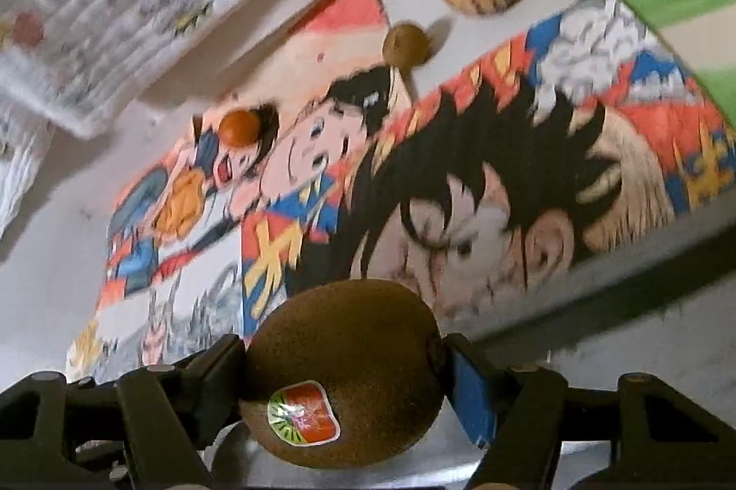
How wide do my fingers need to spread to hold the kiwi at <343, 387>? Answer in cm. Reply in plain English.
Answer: The span of the kiwi at <343, 387> from edge to edge is 4.7 centimeters.
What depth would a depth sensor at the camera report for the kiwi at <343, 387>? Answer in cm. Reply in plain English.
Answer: The kiwi at <343, 387> sits 11.6 centimeters from the camera.
